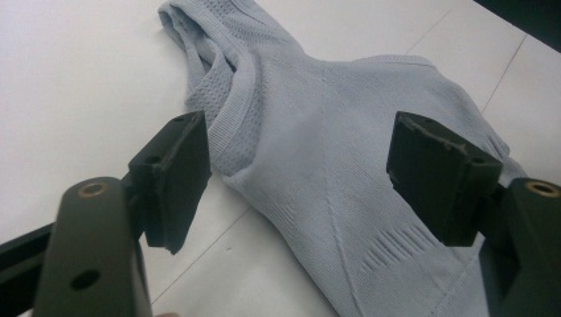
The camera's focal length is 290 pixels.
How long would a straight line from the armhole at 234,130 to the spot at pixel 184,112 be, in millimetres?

~49 millimetres.

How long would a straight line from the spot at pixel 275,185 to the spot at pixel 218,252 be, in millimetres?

~48 millimetres.

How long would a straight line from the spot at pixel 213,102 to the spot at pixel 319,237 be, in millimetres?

~104 millimetres.

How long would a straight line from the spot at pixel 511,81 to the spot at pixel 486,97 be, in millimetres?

~56 millimetres.

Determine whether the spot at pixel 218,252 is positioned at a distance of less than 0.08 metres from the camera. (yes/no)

No.

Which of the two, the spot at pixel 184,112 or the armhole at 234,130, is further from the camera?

The spot at pixel 184,112.

